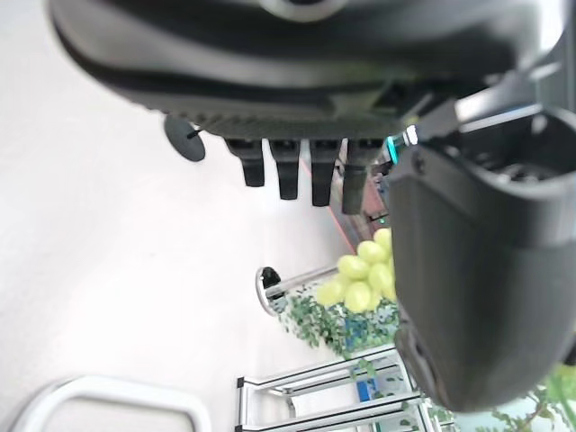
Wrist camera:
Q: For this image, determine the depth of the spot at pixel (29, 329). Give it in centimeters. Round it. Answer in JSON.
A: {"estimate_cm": 58}
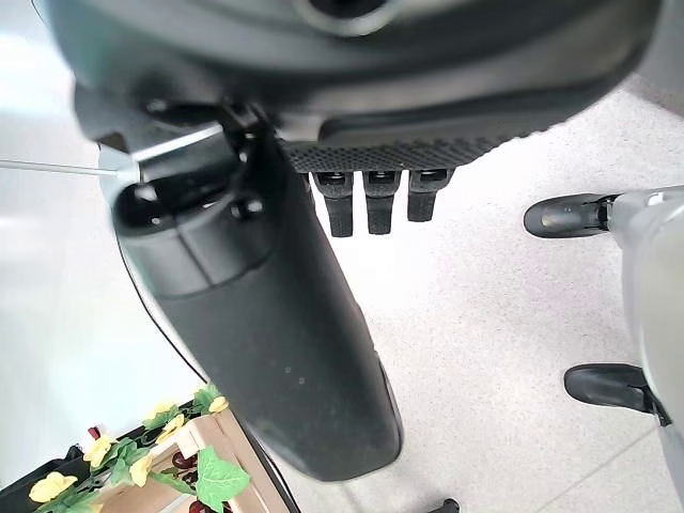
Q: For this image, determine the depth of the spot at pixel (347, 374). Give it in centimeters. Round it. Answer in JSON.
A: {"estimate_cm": 8}
